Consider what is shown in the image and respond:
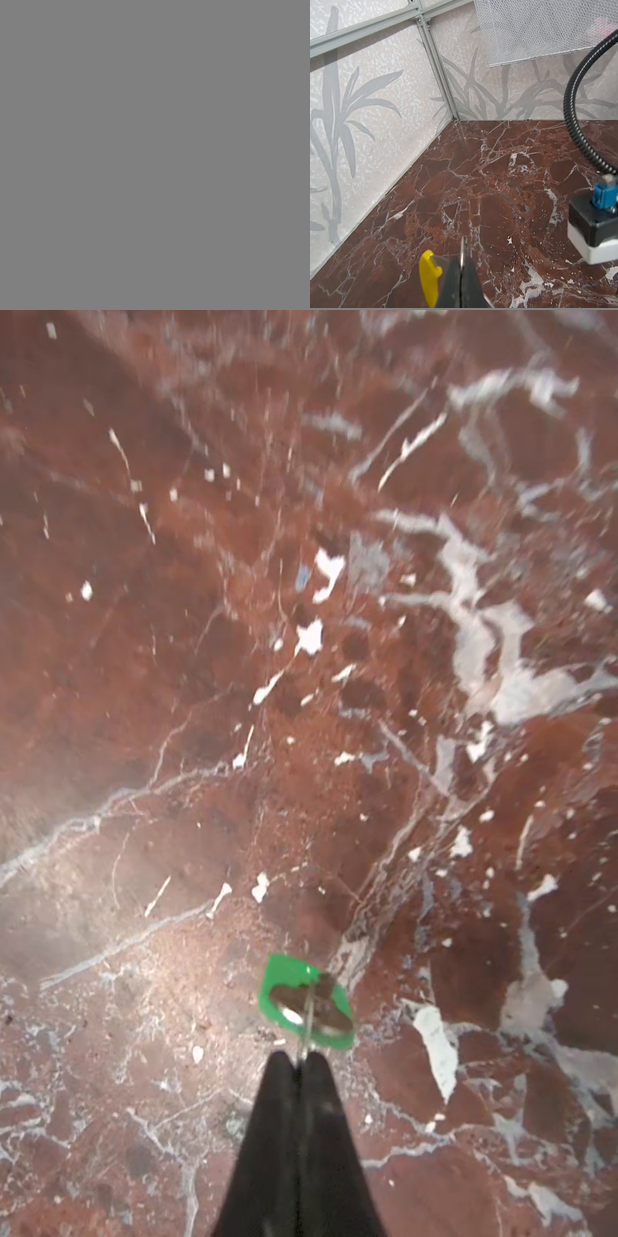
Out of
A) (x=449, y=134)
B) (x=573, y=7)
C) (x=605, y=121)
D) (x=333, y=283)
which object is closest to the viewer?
(x=333, y=283)

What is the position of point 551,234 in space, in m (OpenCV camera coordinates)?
(0.160, 0.138, 0.374)

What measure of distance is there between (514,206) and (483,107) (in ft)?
1.58

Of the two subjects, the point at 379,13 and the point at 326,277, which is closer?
the point at 326,277

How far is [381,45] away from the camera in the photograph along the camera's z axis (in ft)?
2.01

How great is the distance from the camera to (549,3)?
1.671 feet

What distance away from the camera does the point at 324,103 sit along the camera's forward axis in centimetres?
49.7

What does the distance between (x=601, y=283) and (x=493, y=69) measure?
24.71 inches

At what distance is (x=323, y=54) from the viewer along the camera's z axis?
19.19 inches

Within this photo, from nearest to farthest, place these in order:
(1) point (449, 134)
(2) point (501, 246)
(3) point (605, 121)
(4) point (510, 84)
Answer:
1. (2) point (501, 246)
2. (3) point (605, 121)
3. (4) point (510, 84)
4. (1) point (449, 134)

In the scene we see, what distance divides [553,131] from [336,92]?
603 mm

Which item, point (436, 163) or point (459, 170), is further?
point (436, 163)

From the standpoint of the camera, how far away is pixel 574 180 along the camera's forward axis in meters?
0.45

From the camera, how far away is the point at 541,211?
415 millimetres

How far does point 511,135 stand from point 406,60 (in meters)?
0.43

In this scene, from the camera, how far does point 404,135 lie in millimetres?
709

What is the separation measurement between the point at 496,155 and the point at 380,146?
36.1cm

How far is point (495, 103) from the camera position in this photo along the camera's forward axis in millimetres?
794

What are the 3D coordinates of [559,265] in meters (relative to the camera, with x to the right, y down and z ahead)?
(0.156, 0.170, 0.332)

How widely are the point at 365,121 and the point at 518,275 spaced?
0.53 m

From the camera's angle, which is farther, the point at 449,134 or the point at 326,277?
the point at 449,134

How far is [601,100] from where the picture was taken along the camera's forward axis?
61.2cm

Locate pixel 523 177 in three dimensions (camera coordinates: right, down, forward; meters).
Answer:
(0.144, 0.054, 0.497)
